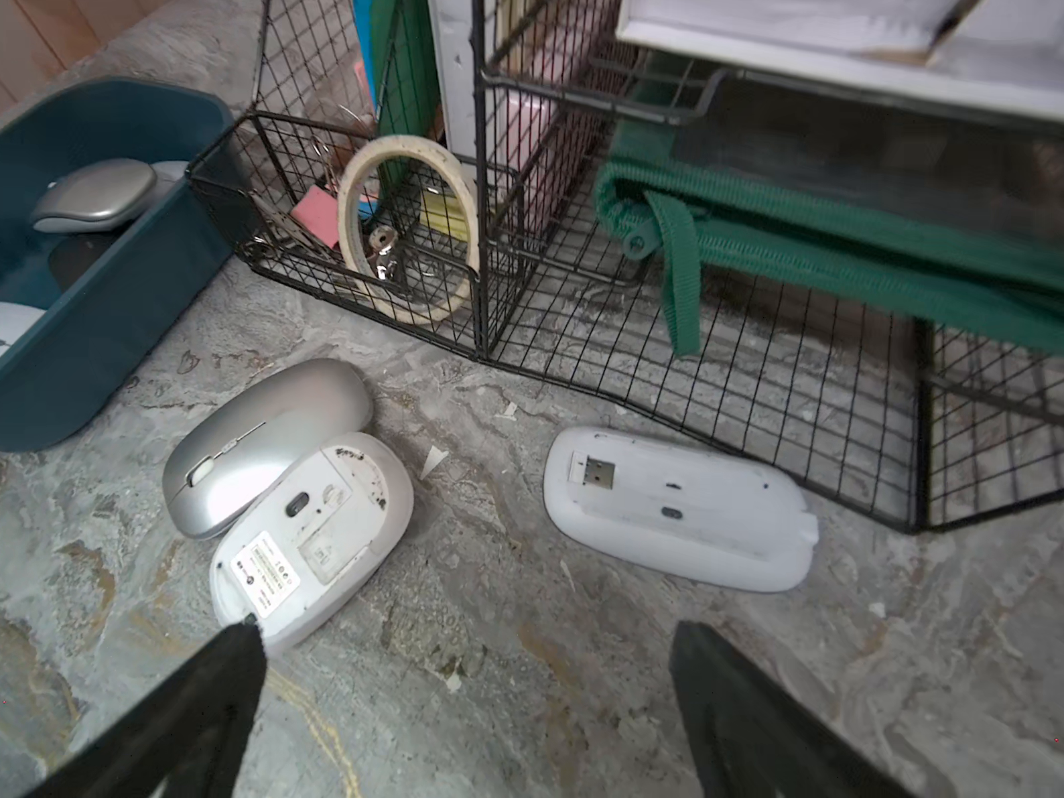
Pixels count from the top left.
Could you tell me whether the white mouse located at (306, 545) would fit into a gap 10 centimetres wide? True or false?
true
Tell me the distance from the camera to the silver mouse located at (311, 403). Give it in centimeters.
Looks like 23.8 centimetres.
